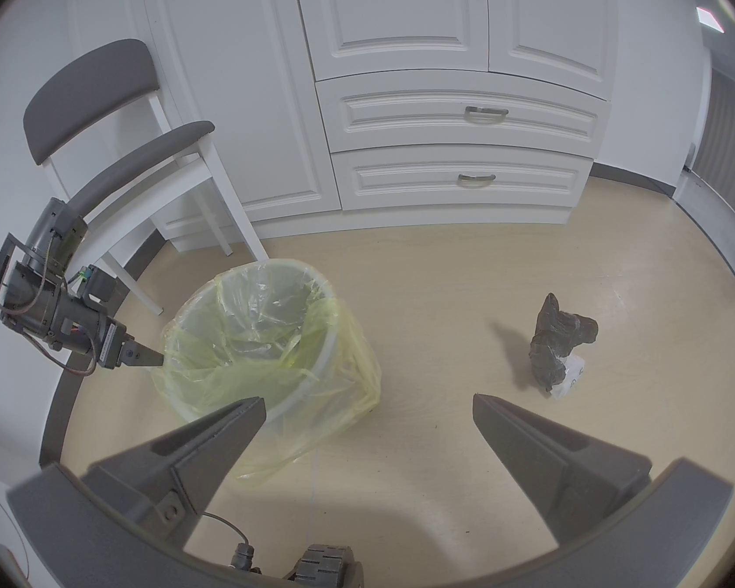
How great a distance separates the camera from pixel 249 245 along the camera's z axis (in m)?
0.43

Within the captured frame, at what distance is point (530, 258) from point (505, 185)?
225 millimetres

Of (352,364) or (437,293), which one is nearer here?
(352,364)

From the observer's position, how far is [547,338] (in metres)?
0.30

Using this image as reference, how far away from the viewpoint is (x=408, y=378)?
418 mm

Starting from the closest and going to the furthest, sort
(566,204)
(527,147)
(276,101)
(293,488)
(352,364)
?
1. (352,364)
2. (293,488)
3. (276,101)
4. (527,147)
5. (566,204)

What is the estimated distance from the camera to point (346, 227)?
2.406 ft

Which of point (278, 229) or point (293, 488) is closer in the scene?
point (293, 488)

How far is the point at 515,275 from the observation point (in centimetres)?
53.9

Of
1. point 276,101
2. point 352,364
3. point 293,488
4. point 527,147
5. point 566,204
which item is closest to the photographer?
point 352,364

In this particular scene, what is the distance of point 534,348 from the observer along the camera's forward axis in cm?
33.0

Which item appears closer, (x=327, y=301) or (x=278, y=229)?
(x=327, y=301)

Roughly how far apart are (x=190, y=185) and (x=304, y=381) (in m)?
0.36

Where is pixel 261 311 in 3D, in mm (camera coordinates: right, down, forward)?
(-155, 27, 312)

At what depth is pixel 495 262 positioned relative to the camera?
0.57 m

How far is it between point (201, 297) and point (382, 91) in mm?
553

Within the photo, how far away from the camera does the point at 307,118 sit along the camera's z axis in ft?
1.50

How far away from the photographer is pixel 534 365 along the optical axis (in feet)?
1.10

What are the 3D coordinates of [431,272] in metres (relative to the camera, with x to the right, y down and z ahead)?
(0.168, -0.057, 0.581)

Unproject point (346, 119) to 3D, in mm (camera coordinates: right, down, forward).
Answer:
(-48, -421, 460)

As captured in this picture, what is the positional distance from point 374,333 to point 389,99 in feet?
1.77

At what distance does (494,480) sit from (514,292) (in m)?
0.41

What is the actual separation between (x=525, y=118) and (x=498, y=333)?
536 mm
